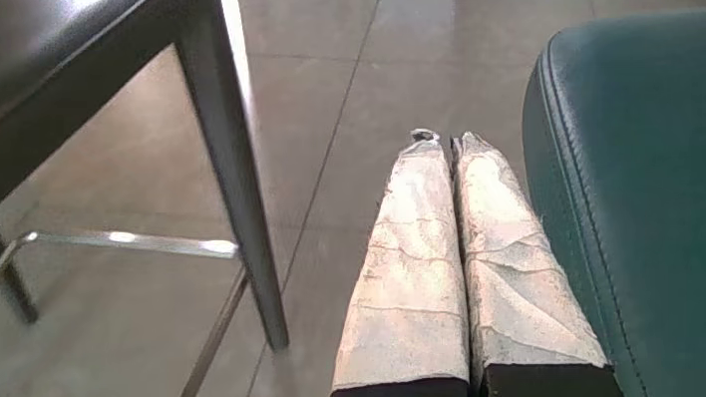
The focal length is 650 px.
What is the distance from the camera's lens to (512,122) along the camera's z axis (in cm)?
142.6

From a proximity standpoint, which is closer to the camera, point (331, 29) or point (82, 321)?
point (82, 321)

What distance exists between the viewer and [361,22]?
182.9 cm

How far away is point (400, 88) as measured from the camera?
5.125 feet

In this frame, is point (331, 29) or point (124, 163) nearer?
point (124, 163)

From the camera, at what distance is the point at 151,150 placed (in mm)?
1411

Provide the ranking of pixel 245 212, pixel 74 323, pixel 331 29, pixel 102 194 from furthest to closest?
pixel 331 29, pixel 102 194, pixel 74 323, pixel 245 212

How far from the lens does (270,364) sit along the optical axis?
0.957 metres

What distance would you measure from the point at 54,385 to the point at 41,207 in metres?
0.437

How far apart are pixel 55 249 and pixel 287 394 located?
0.536 meters

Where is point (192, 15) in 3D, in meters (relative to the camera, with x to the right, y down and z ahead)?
(-0.138, -0.161, 0.572)

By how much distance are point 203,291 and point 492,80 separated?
35.24 inches

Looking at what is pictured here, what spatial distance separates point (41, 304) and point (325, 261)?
0.463 meters

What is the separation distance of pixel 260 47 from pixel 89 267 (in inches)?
32.97

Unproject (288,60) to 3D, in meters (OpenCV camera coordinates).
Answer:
(-0.162, -0.362, 1.695)

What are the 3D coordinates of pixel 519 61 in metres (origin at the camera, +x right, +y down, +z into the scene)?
(0.435, -0.356, 1.642)

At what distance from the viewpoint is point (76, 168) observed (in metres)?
1.365

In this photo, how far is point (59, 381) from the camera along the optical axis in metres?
0.949

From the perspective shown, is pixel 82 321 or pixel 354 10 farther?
pixel 354 10

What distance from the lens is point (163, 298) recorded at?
106.9 cm

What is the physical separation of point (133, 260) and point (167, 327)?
0.176 m

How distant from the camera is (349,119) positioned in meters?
1.469

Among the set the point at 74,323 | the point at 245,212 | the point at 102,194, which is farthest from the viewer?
the point at 102,194
